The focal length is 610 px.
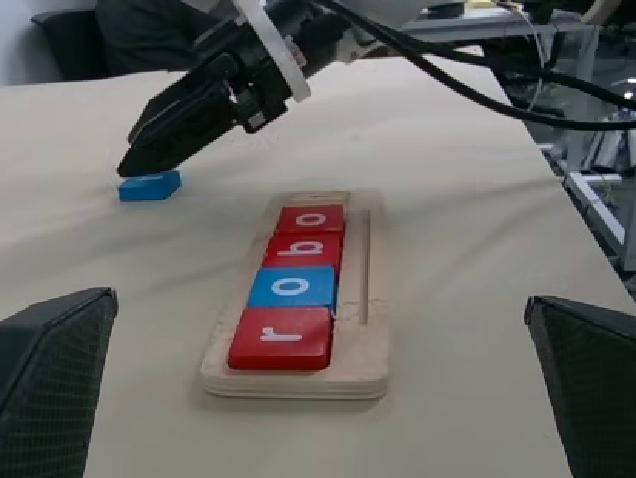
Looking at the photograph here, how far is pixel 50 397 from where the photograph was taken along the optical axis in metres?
0.069

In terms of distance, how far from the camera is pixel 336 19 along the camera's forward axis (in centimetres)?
32.1

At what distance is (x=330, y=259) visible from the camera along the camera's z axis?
25.4 centimetres

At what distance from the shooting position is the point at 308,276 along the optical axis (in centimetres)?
23.9

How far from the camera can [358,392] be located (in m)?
0.187

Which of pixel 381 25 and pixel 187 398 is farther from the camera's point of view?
pixel 381 25

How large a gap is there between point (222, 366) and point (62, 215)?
19.9cm

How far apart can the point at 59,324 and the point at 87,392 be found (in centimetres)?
1.3

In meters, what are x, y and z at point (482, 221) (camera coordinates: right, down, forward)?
(0.081, -0.008, 0.304)

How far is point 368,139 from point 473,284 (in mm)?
202

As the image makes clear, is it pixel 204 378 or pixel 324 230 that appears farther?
pixel 324 230

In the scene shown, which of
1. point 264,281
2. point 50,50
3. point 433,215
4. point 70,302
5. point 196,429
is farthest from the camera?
point 50,50

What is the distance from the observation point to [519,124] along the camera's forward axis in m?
0.435

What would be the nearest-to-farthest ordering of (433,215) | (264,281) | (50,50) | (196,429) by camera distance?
(196,429) < (264,281) < (433,215) < (50,50)

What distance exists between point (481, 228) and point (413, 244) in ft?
0.118

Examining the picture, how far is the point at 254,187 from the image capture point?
0.360 metres

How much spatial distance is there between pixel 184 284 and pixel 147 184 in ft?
0.355

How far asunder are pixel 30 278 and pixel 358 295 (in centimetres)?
16.1

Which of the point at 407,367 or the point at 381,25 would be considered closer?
the point at 407,367

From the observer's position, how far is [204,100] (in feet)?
1.057

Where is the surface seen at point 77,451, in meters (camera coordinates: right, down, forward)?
(-0.033, 0.029, 0.079)

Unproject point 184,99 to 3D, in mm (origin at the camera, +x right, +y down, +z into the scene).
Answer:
(-73, -76, 329)

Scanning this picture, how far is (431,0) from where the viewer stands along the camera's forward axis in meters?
0.319
